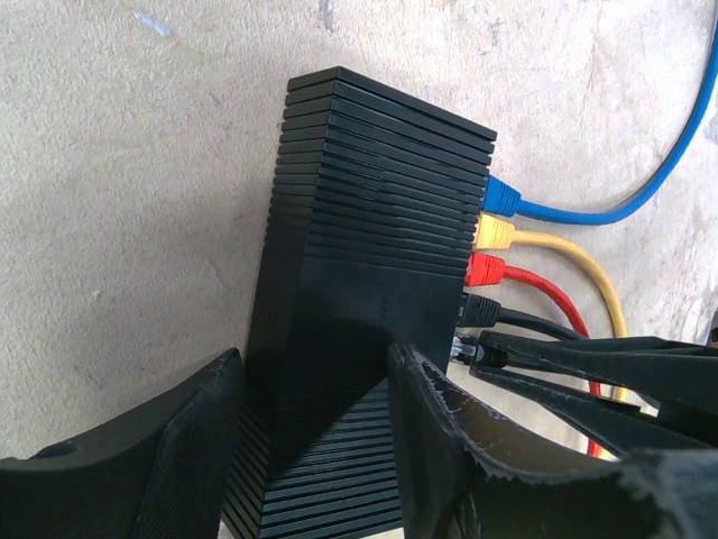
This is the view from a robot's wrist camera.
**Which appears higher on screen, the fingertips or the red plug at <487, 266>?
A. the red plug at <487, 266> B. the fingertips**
A

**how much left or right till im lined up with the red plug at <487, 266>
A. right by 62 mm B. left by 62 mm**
A

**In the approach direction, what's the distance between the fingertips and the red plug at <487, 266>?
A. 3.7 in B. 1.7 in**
B

